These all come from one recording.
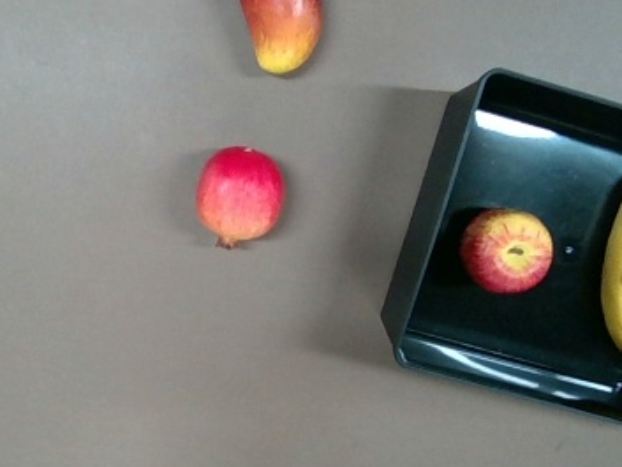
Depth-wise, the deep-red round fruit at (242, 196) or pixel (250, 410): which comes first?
The deep-red round fruit at (242, 196).
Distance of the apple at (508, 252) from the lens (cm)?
59.2 centimetres.
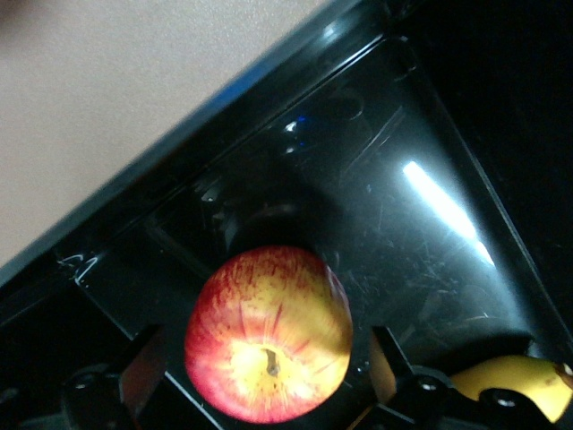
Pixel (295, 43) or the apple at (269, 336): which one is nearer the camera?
Pixel (295, 43).
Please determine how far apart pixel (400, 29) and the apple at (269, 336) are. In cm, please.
14.4 centimetres.
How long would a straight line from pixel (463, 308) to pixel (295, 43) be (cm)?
17.8 centimetres.
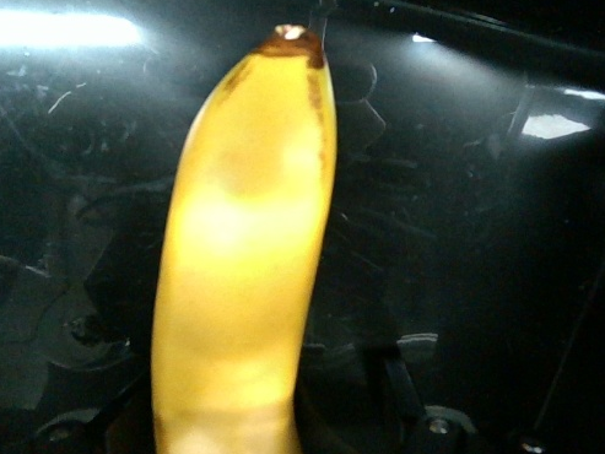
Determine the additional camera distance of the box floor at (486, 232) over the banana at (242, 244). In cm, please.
4.7 centimetres.
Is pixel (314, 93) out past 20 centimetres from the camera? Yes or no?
No.
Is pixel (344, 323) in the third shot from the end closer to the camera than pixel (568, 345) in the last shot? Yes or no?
No.
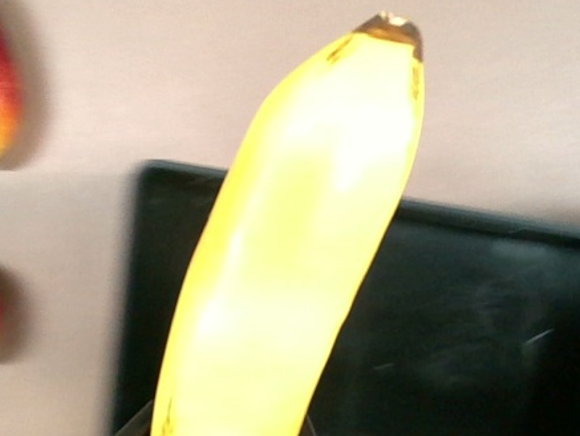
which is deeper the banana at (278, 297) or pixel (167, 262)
Pixel (167, 262).
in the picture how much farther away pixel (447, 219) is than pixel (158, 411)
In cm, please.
22.5 centimetres.
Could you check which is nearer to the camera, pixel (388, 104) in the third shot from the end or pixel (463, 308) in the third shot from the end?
Pixel (388, 104) in the third shot from the end.
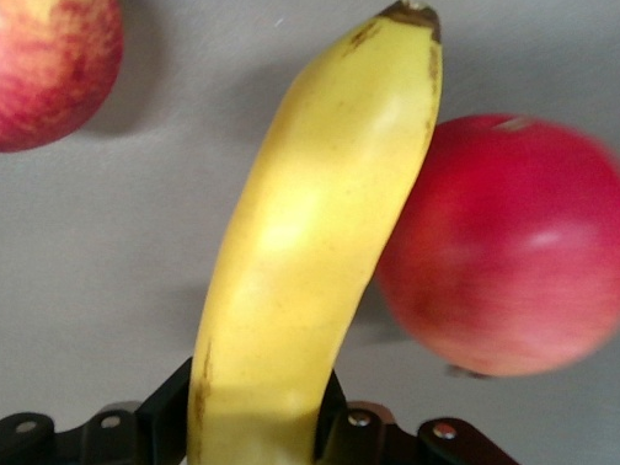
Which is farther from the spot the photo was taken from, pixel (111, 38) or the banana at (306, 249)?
Pixel (111, 38).
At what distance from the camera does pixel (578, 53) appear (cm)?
17.4 centimetres.
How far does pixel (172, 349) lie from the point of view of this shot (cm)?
20.5 centimetres.
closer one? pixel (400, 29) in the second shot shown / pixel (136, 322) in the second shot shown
Pixel (400, 29) in the second shot shown.
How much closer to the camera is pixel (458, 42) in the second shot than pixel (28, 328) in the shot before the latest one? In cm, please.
23.8 centimetres.
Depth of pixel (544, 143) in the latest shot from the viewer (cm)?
12.9 centimetres.
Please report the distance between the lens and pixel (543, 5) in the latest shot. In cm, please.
16.8 centimetres.
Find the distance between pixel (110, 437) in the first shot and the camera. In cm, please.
64.3 centimetres.
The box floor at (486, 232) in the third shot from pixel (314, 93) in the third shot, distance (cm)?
7.5 centimetres.
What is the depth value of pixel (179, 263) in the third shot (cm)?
9.7 centimetres.
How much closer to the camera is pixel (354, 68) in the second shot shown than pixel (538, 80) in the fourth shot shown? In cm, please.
17.9 centimetres.
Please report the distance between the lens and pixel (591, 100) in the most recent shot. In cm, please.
17.9 centimetres.
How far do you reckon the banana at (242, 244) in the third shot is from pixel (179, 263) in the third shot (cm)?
1.4 centimetres.
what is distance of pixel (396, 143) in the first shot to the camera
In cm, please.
63.6 centimetres.
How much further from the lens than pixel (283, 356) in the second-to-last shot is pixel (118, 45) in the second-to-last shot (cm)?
23.1 centimetres.
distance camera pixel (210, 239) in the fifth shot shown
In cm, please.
18.9 centimetres.
